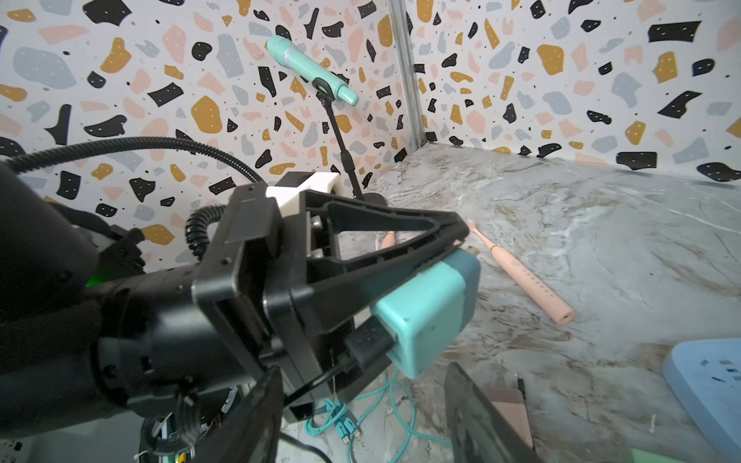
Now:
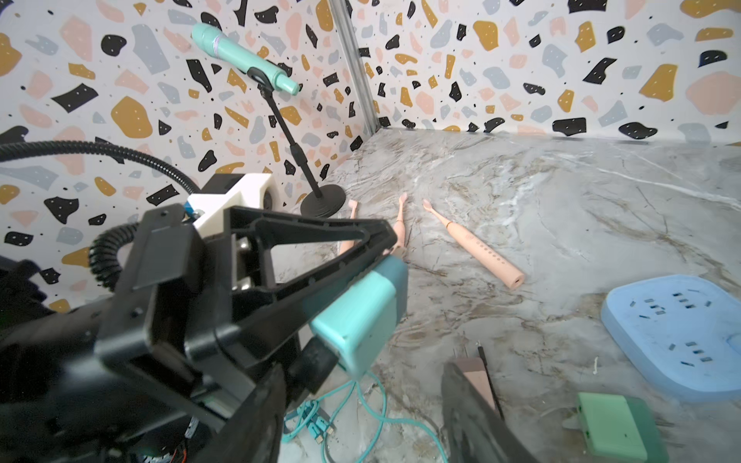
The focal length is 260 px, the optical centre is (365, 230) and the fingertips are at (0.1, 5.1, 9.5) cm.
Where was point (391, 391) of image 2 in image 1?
[421, 407]
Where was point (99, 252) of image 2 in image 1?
[194, 224]
